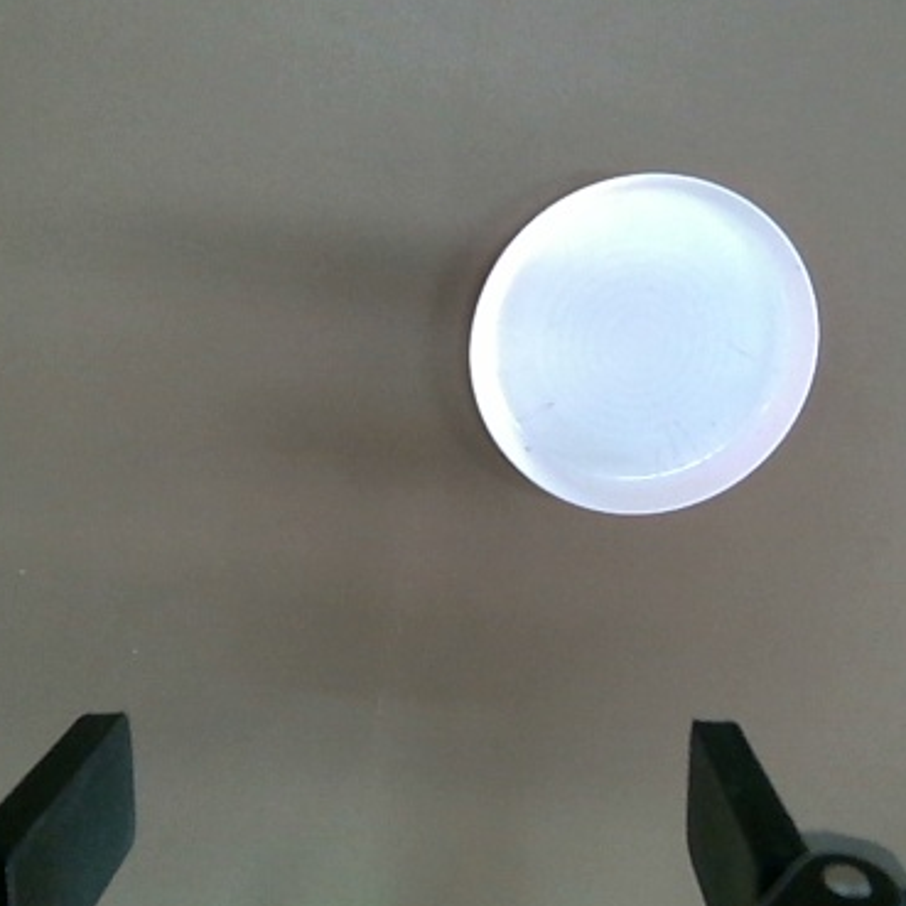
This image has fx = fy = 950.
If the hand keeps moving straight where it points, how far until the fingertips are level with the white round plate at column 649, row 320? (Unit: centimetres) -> 35.1 cm.
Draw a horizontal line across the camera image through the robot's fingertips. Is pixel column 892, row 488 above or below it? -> Above.
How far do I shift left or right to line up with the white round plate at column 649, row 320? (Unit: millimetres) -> 103 mm right.
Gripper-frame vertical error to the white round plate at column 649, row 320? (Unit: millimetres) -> 60 mm up.
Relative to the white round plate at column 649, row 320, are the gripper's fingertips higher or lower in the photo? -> Lower.
